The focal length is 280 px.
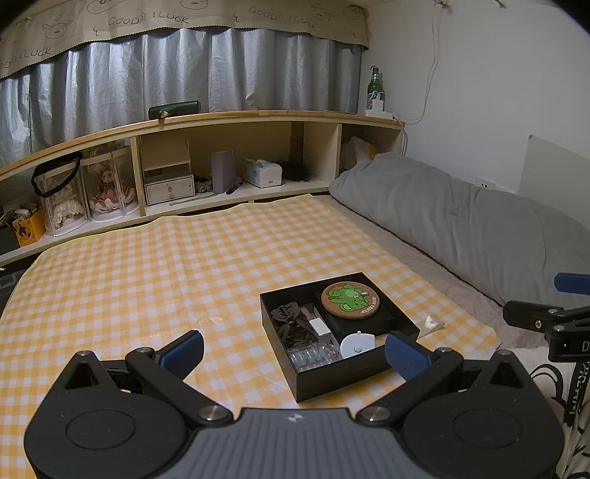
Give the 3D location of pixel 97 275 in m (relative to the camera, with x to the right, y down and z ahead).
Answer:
(-0.465, 0.014, 0.529)

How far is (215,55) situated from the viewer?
2.654 feet

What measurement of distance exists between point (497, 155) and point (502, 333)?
64.0 centimetres

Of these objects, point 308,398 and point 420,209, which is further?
point 420,209

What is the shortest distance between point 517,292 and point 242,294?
61.1 cm

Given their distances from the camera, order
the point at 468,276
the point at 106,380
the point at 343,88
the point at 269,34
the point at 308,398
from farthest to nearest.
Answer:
1. the point at 343,88
2. the point at 269,34
3. the point at 468,276
4. the point at 308,398
5. the point at 106,380

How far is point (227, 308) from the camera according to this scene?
50.9 cm

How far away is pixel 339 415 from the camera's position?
0.060 m

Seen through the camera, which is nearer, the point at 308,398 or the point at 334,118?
the point at 308,398

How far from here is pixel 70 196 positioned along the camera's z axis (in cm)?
65.1

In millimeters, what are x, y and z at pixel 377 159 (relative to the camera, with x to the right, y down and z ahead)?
(312, -413, 946)

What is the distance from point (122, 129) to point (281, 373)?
72.7 centimetres

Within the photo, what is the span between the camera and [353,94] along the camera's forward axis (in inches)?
45.98

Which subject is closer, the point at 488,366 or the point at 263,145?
the point at 488,366

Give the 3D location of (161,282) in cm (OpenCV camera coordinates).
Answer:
(-28.7, 2.9, 54.4)

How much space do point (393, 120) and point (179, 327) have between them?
3.567ft

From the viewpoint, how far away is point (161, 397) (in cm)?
6.7

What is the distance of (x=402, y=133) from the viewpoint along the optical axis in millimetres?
1033

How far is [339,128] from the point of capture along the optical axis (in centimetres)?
90.0

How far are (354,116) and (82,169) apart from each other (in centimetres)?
97.2

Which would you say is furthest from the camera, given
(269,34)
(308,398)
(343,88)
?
(343,88)

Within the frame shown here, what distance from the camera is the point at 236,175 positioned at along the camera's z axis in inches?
40.54

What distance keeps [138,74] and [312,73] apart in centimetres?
75.1
